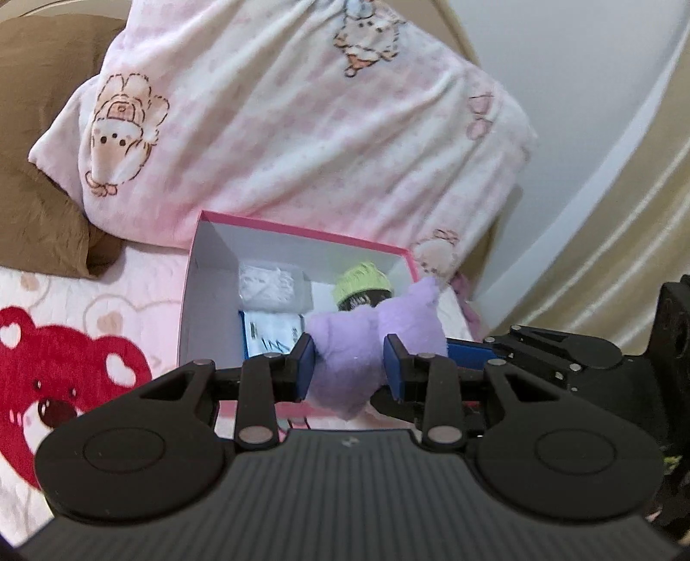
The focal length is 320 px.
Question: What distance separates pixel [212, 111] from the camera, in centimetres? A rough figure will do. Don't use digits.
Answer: Twenty-eight centimetres.

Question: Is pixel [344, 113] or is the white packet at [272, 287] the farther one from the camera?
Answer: The white packet at [272, 287].

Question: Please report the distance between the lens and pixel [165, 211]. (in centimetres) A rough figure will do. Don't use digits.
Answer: Thirty-three centimetres.

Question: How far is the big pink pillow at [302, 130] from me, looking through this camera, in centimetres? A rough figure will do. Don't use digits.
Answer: Thirty-four centimetres.

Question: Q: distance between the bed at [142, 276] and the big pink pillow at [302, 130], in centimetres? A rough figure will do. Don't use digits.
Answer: Twenty-seven centimetres.

